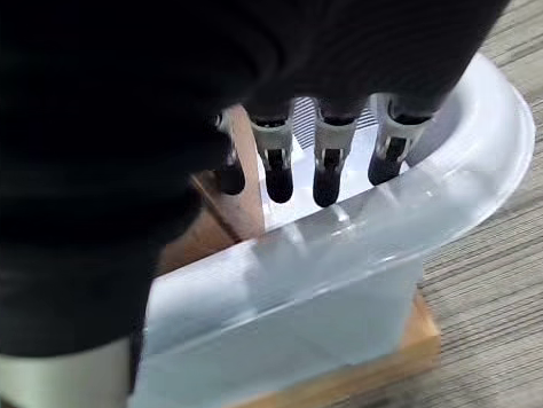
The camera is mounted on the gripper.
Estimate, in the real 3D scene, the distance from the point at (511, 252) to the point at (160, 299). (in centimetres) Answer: 67.1 cm
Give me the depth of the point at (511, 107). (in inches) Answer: 5.9 in
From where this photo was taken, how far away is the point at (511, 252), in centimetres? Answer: 61.9 cm
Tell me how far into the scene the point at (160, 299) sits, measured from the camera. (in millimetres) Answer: 132 mm
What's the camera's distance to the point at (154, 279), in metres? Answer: 0.081 m
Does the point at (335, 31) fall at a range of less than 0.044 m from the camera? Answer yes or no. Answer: no
